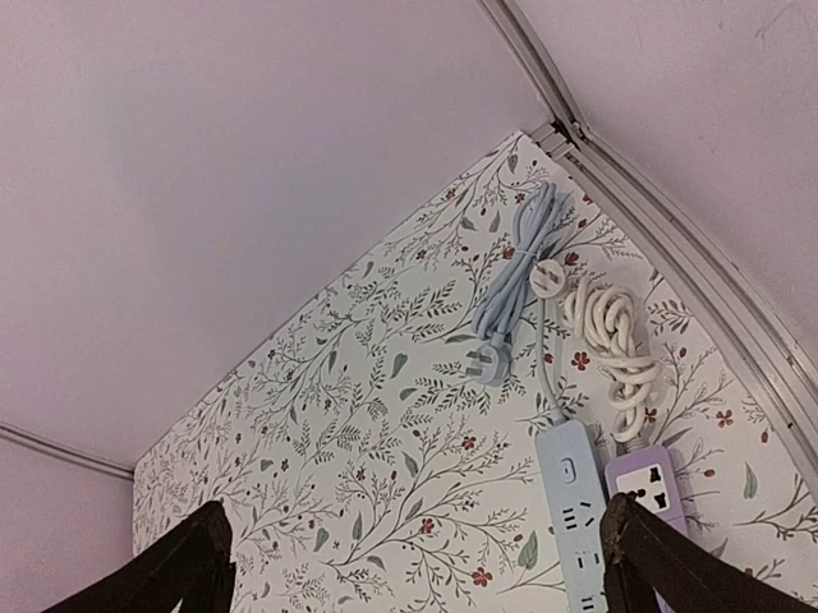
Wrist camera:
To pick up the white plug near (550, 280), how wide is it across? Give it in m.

0.031 m

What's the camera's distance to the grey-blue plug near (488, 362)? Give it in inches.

15.2 in

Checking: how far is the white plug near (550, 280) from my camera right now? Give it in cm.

35.9 cm

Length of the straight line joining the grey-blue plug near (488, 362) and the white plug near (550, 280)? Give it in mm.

92 mm

